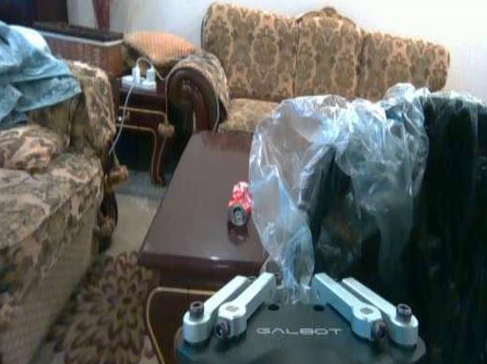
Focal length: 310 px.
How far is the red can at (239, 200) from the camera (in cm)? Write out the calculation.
Actual size: about 13.1 cm
Opposite edges: (239, 182), (239, 226)
Size in pixels = 226 - 182 = 44 px
Depth = focal length * actual size / size in pixels = 310 * 13.1 / 44 = 92.3 cm
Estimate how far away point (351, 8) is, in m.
2.709
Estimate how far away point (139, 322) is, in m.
1.267
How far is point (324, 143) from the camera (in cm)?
19.5
